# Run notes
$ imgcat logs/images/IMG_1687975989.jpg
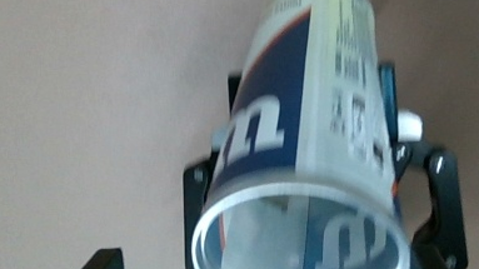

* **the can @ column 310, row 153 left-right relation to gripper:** Right.
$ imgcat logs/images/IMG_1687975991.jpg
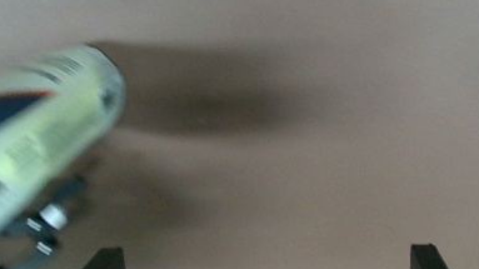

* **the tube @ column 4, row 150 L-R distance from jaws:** Left by 15.1 cm.
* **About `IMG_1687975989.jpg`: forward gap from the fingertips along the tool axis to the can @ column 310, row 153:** 1.8 cm.
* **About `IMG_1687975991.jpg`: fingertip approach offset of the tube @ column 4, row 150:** 10.3 cm.
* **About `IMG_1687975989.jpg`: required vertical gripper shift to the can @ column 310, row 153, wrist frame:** Up by 3.0 cm.
